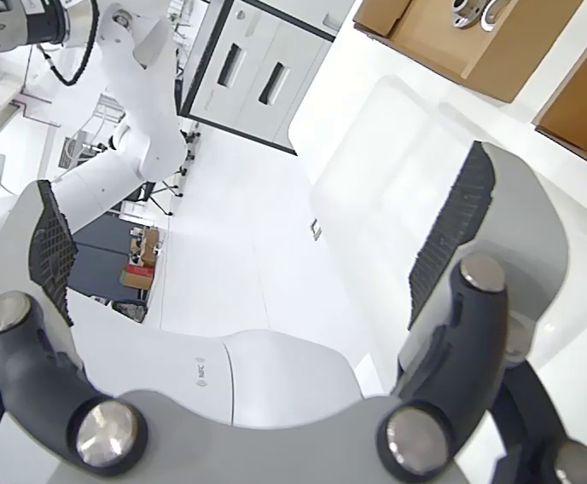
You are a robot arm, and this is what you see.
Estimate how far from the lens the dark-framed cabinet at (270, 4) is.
The z-distance from the camera to the dark-framed cabinet at (270, 4) is 97.3 cm.
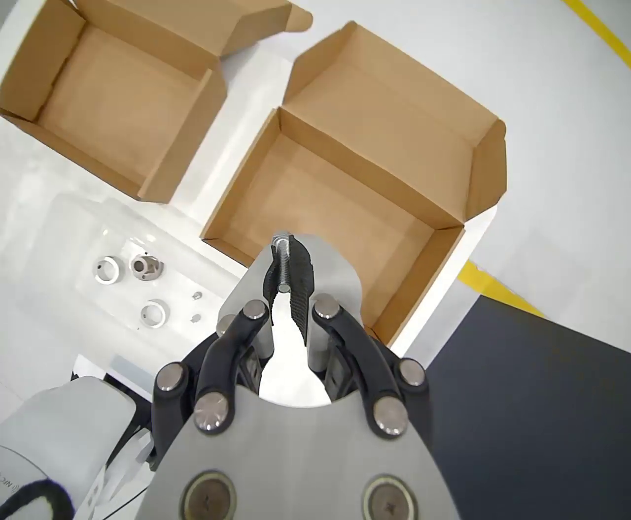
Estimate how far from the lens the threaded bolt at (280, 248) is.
The z-distance from the camera to the threaded bolt at (280, 248) is 12.9 cm.
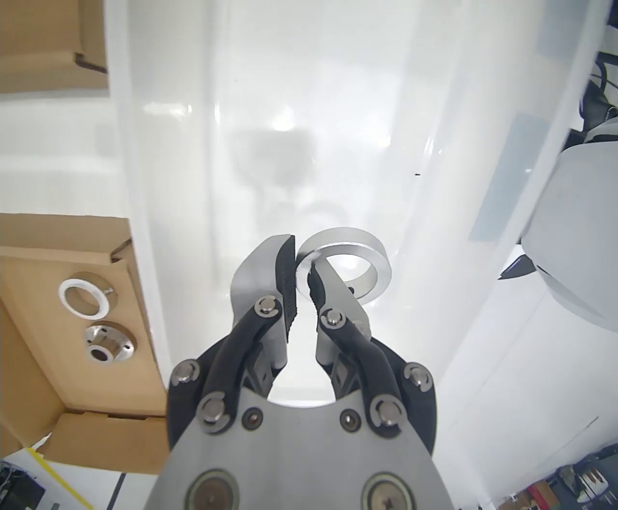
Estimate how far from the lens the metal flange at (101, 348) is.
The z-distance from the camera to the metal flange at (101, 348) is 23.0 cm.
